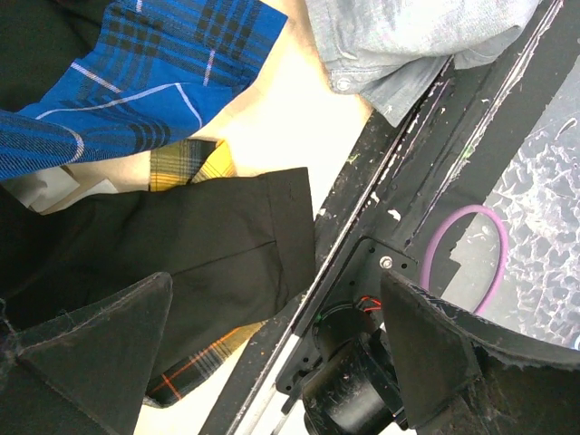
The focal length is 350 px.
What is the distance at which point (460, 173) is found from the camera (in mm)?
346

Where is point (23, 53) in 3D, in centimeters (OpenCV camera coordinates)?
(-17.6, -10.8, 22.6)

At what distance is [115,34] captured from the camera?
0.872ft

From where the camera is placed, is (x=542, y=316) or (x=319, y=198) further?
(x=542, y=316)

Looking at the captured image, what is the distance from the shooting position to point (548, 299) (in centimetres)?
39.9

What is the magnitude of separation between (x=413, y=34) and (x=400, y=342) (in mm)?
220

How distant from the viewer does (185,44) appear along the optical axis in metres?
0.274

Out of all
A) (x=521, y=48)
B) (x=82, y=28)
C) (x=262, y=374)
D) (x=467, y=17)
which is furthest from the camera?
(x=262, y=374)

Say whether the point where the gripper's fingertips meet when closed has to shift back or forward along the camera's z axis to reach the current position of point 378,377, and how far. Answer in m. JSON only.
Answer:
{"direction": "forward", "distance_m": 0.094}

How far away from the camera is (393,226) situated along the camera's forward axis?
35.6cm

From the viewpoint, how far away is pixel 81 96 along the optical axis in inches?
9.39

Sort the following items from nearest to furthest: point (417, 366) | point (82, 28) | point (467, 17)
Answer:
point (417, 366)
point (467, 17)
point (82, 28)

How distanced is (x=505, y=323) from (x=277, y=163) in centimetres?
31.9

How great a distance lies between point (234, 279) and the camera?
0.999 ft

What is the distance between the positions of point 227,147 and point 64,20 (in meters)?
0.144

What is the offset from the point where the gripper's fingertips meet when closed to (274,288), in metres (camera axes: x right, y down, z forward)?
(-0.010, 0.036, 0.168)

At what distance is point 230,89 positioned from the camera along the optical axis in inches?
11.15

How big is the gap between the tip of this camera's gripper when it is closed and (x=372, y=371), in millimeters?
141

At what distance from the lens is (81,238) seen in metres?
0.274

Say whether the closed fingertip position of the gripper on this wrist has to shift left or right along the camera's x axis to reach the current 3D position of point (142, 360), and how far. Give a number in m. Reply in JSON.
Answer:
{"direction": "left", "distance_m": 0.043}

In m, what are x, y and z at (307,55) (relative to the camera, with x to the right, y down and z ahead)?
(0.011, -0.144, 0.306)

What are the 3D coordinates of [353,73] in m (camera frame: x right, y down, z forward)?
(0.050, -0.123, 0.294)

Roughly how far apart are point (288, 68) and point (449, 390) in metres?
0.285

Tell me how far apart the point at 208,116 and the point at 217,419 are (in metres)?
0.345

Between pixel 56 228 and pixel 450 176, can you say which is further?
pixel 450 176

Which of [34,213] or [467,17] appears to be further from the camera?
[34,213]

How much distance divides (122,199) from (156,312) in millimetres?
199
